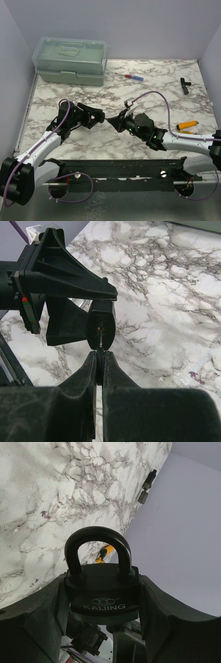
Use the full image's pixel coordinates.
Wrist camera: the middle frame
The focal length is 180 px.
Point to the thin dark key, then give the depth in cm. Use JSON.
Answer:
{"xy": [99, 357], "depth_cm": 13.2}

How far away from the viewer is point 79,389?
0.247ft

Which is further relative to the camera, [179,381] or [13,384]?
[13,384]

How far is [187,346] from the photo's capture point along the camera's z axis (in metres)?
0.28

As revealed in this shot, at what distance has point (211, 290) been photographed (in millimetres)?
309

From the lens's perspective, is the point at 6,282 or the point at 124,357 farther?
the point at 124,357

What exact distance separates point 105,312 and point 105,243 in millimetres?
402

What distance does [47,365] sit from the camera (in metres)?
0.39

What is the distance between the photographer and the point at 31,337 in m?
0.45

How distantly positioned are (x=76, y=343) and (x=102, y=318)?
0.23 metres

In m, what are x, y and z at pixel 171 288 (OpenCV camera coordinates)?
(0.116, -0.083, 0.346)

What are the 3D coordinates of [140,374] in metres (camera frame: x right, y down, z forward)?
(0.049, 0.071, 0.296)

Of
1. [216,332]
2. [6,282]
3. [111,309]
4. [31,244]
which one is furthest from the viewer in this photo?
[216,332]

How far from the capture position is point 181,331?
11.78 inches

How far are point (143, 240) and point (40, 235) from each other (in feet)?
0.95

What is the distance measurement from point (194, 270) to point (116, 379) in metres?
0.33

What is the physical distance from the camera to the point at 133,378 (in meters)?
0.30

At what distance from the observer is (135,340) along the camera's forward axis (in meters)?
0.33
